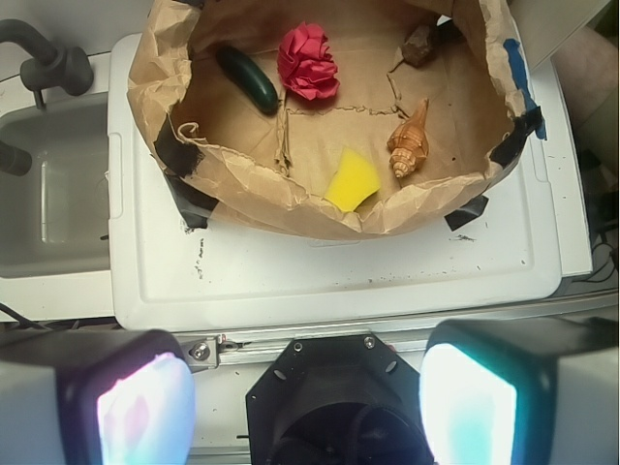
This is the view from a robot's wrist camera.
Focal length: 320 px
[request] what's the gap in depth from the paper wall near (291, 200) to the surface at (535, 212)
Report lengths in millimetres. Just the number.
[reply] 121
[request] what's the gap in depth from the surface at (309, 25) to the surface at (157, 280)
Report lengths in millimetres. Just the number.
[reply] 38
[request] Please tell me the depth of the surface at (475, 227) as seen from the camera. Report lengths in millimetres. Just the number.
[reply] 281
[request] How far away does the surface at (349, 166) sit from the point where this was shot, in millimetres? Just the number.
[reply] 255
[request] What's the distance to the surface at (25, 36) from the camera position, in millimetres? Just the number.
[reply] 245
